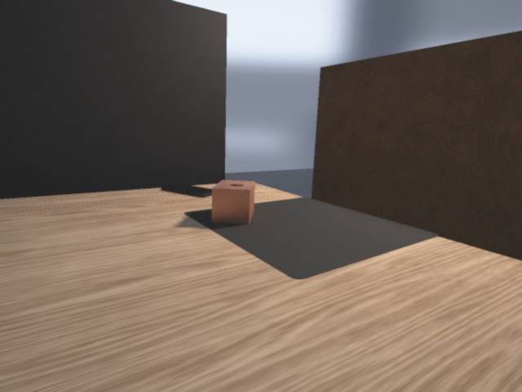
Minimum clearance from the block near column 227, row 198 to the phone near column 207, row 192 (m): 0.118 metres
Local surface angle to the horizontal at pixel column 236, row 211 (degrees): 90°
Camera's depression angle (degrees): 12°
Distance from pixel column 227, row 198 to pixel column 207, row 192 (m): 0.232 metres
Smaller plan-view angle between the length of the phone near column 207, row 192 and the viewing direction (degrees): 59°
